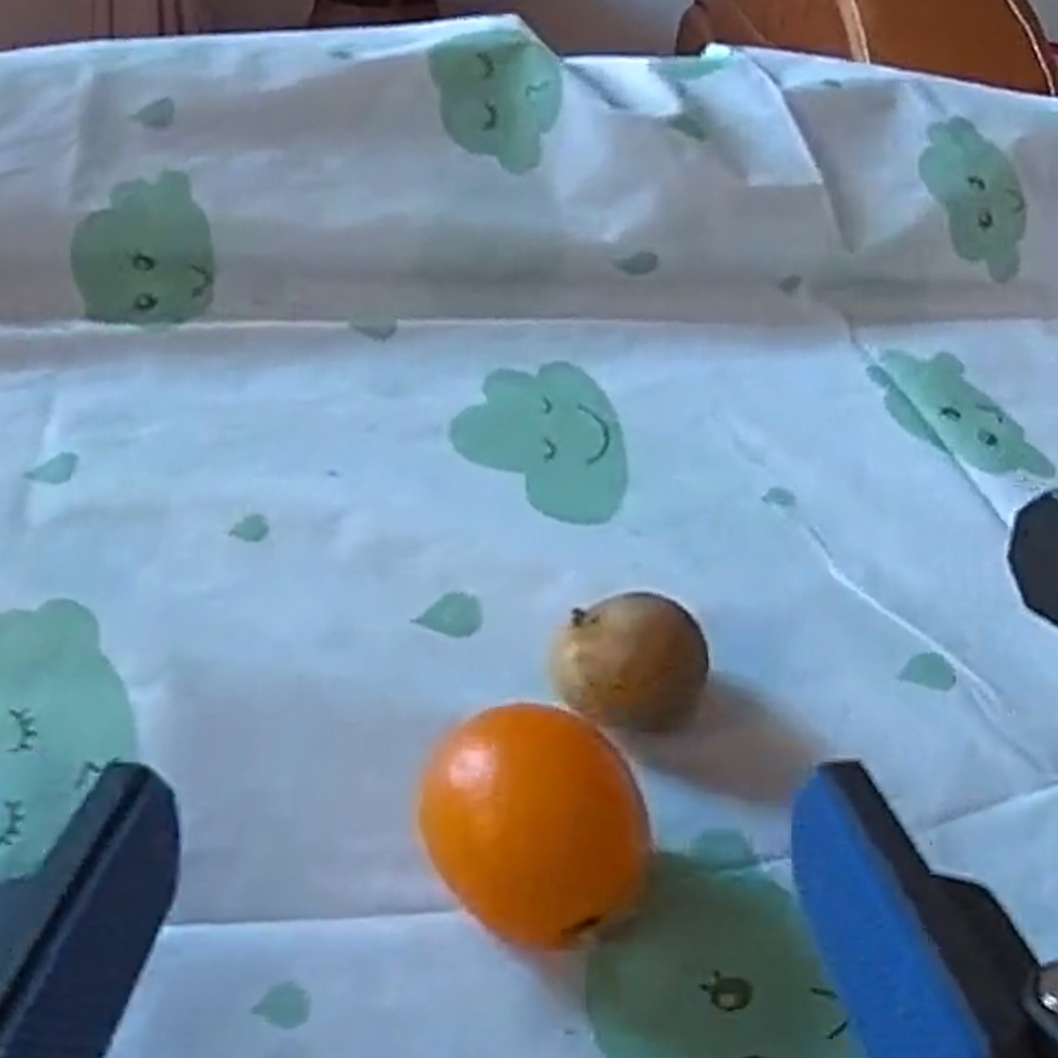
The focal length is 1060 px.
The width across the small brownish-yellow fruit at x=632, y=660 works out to 3.0 cm.
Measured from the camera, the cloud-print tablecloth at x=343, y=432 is 26.2 cm away.
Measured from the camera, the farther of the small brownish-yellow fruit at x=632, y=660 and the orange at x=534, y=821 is the small brownish-yellow fruit.
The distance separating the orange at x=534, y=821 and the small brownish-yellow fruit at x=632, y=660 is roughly 4.6 cm.
